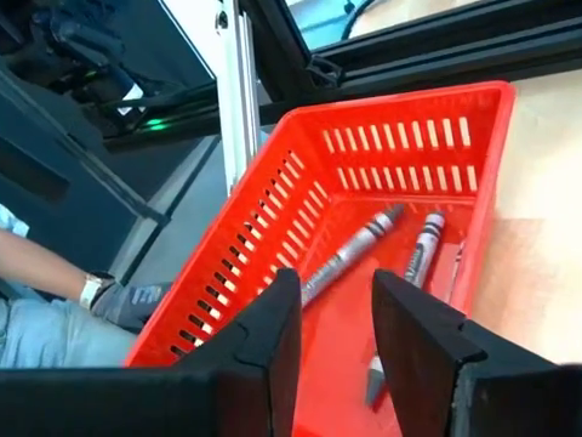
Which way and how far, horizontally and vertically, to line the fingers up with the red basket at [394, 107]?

right by 0.031 meters, up by 0.040 meters

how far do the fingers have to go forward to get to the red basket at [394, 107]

~0.092 meters

